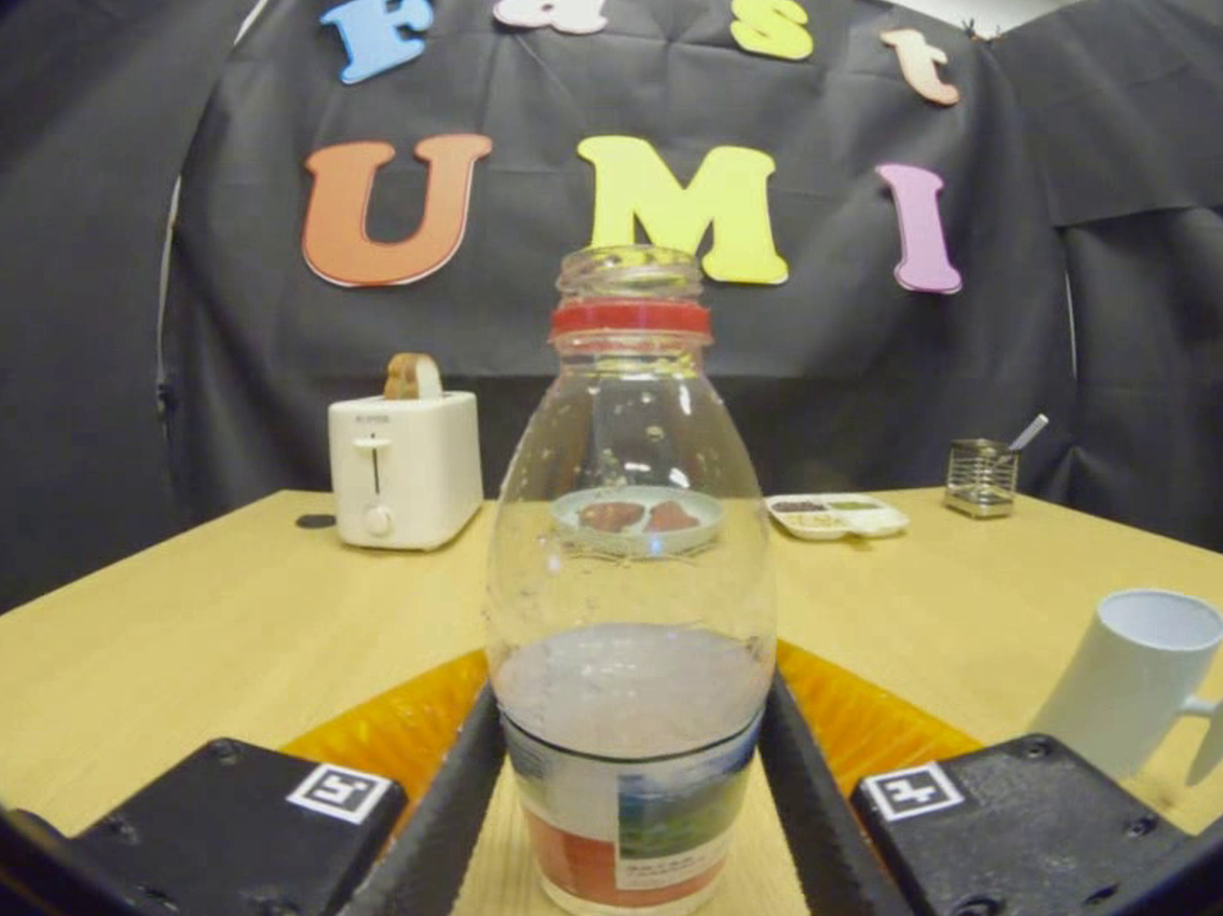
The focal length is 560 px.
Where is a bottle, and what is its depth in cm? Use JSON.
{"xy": [625, 565], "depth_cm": 9.9}
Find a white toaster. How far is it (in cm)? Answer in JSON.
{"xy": [399, 438], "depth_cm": 49.1}
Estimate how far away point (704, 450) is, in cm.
10.6
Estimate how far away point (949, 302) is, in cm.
89.0
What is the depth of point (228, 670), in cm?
23.4
